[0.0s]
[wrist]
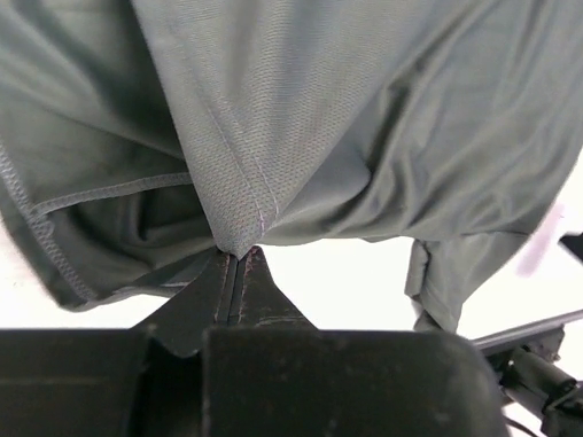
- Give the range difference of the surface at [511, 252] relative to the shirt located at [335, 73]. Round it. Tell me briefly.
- 23 cm more distance.
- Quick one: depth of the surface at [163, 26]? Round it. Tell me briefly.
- It's 20 cm away.
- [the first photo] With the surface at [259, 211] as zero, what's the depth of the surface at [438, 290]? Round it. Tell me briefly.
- Estimated 26 cm.
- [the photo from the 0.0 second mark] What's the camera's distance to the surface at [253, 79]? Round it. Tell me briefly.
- That's 22 cm.
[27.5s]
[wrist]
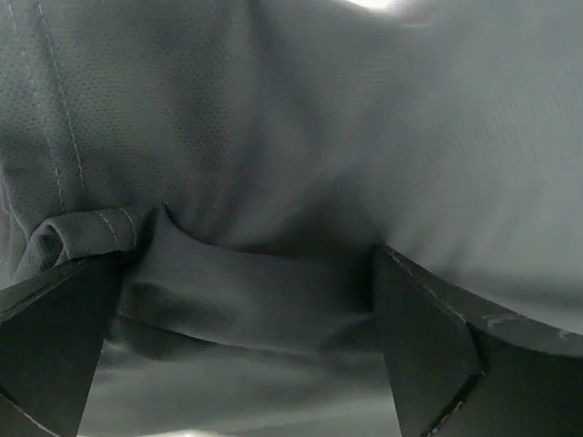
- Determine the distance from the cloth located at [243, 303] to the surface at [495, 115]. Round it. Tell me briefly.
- Roughly 10 cm.
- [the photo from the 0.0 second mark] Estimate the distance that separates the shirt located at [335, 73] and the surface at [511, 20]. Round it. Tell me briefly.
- Roughly 19 cm.
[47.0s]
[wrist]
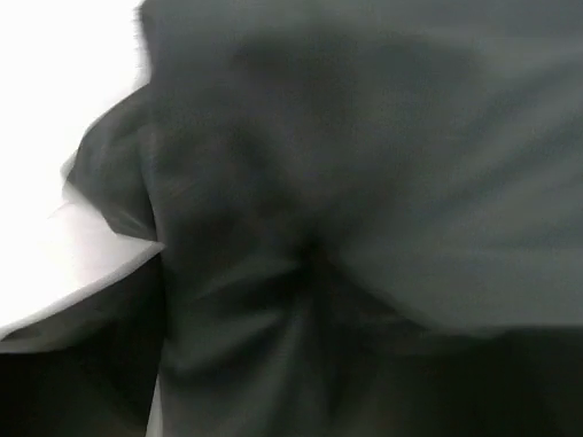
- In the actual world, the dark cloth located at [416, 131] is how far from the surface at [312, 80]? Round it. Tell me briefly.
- Roughly 3 cm.
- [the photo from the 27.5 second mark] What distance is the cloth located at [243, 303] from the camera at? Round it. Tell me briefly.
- It's roughly 15 cm from the lens.
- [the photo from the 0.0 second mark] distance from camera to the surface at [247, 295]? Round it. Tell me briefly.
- The surface at [247, 295] sits about 10 cm away.
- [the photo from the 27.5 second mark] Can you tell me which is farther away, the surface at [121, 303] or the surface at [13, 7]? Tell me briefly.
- Looks like the surface at [121, 303].
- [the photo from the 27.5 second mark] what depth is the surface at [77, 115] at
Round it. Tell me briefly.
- 11 cm.
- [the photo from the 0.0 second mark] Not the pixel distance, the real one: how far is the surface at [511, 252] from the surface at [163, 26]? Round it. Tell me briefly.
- Estimated: 41 cm.
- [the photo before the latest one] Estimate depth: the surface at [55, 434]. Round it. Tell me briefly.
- 10 cm from the camera.
